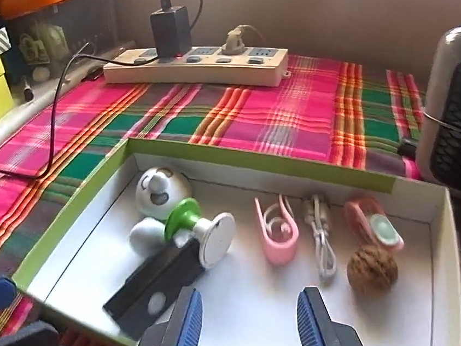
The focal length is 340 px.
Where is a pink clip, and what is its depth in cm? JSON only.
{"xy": [277, 224], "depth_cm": 20.9}
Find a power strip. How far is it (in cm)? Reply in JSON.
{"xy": [259, 65], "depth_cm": 36.5}
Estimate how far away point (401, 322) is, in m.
0.168
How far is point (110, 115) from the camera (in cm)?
35.8
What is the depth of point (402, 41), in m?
0.423
